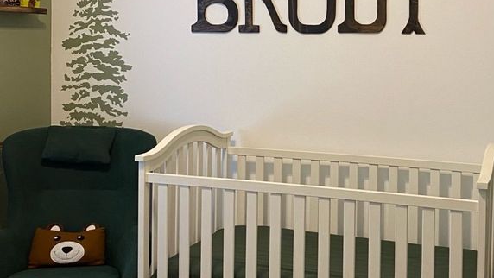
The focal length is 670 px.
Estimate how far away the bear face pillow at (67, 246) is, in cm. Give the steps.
Edge pixels: (30, 248), (106, 244)
Real size ~ 32.1 cm
Size in the image = sqrt((106 - 30)**2 + (248 - 244)**2) = 76 px
Distance = focal length * real size / size in the image = 670 * 32.1 / 76 = 283.0 cm
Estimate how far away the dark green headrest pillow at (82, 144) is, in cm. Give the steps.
Edge pixels: (44, 145), (111, 148)
Real size ~ 29.3 cm
Size in the image = sqrt((111 - 44)**2 + (148 - 145)**2) = 67 px
Distance = focal length * real size / size in the image = 670 * 29.3 / 67 = 293.0 cm
